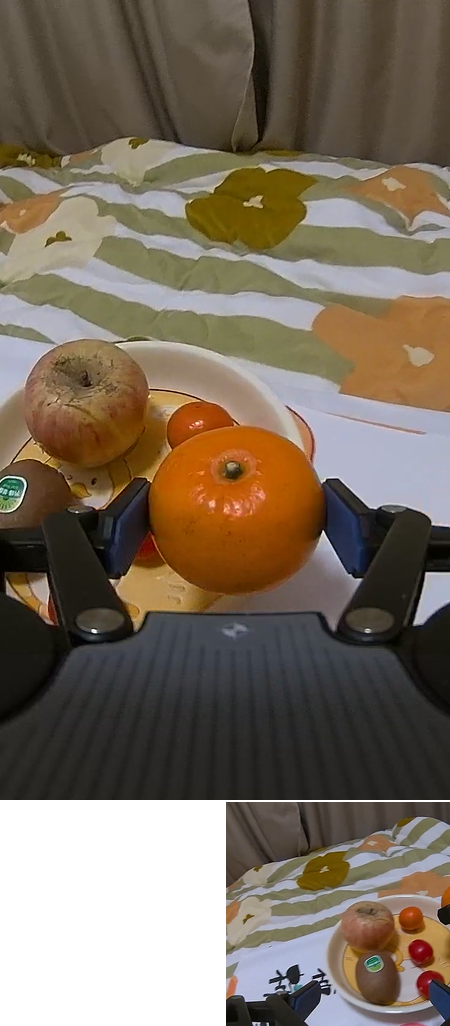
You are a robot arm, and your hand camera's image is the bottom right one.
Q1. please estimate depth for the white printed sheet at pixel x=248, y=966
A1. I'd say 0.352 meters.

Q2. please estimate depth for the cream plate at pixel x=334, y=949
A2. I'd say 0.281 meters.

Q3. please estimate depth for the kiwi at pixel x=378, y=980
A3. I'd say 0.206 meters.

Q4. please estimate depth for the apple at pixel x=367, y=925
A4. I'd say 0.242 meters.

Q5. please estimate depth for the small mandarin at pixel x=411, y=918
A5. I'd say 0.276 meters.

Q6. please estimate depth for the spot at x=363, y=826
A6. I'd say 1.238 meters.

